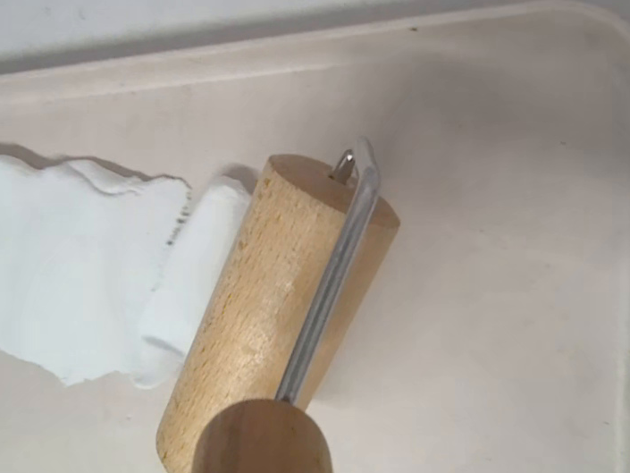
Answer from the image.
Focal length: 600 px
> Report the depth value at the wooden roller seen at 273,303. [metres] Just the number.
0.153
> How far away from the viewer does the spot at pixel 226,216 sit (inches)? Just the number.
8.7
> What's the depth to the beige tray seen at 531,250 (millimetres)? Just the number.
207
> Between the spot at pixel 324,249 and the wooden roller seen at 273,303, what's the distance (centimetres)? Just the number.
1.9
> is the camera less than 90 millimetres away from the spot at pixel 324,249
no
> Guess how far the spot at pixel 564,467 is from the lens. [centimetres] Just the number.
21.3
